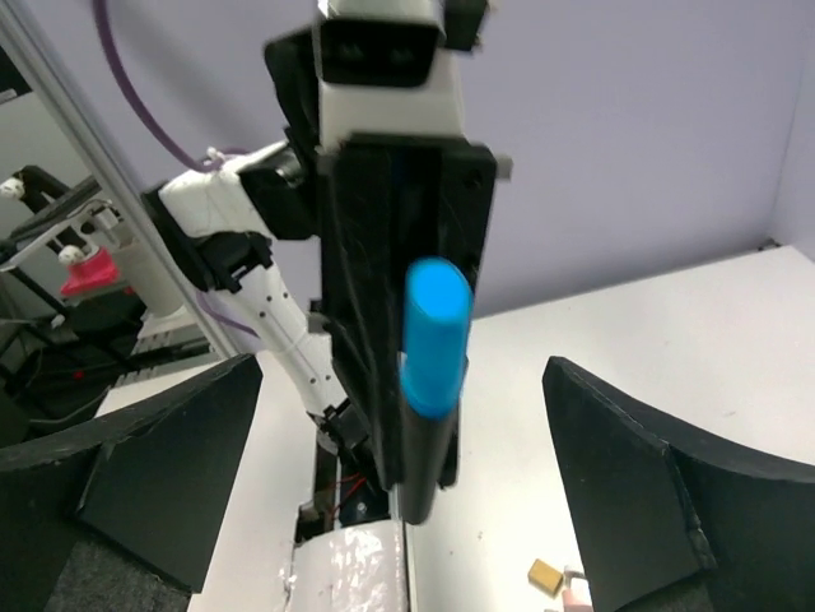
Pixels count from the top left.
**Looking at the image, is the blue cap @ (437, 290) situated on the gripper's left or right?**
Right, I think.

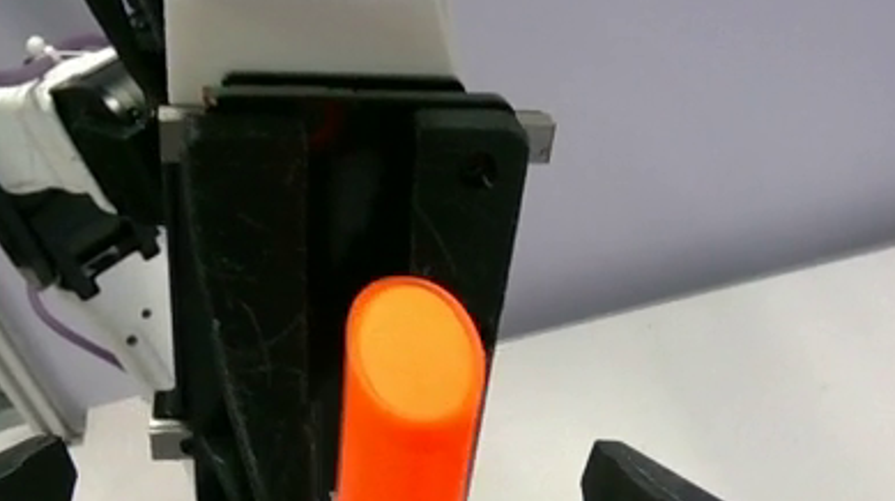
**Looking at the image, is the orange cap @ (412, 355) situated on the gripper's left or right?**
Right, I think.

